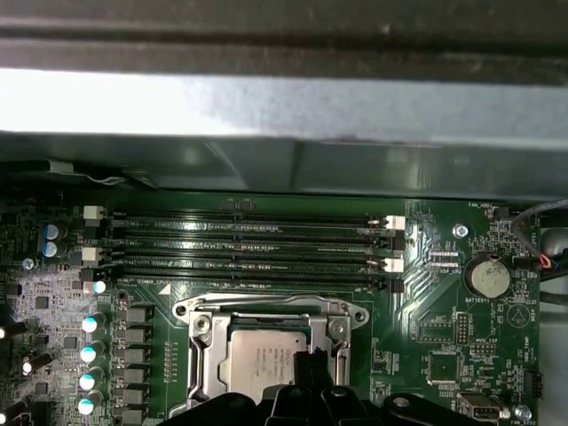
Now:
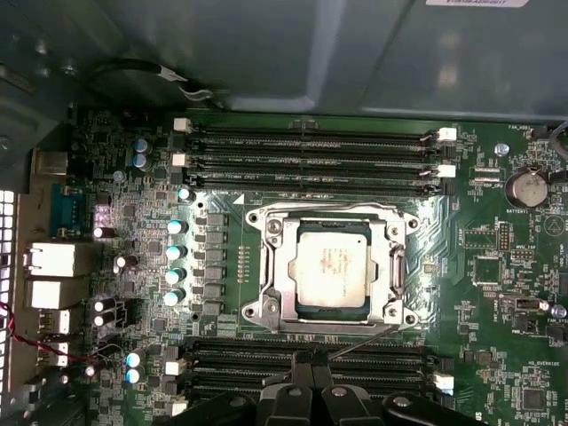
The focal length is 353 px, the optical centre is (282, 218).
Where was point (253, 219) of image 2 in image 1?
[181, 311]
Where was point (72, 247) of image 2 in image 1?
out of view
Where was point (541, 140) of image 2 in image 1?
[504, 220]
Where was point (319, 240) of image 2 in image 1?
[252, 338]
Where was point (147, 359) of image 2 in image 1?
out of view
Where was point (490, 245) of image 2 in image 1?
[447, 338]
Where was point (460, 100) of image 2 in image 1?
[407, 187]
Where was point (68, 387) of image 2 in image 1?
out of view
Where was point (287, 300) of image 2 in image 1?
hidden
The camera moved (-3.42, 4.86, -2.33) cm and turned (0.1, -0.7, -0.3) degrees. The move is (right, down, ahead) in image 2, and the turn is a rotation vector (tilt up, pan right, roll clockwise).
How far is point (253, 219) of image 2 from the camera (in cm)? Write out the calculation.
Match in image 1: (181, 311)
Lens distortion: small
With the camera's turn undone = (181, 311) rotated by (-0.1, 0.7, 0.3) degrees = (185, 311)
Shift in y = 311 - 219 = 92 px
Pixels from centre = 311 - 218 = 93 px
Depth = (focal length * move down - pixels from centre * move ahead) / shift = (353 * 4.86 - 93 * (-2.33)) / 92 = (1715.58 - (-216.69)) / 92 = 1932.27 / 92 = 21.0 cm
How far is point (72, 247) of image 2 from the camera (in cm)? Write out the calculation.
Match in image 1: out of view, so can't triangulate
Depth by eye: about 18.1 cm
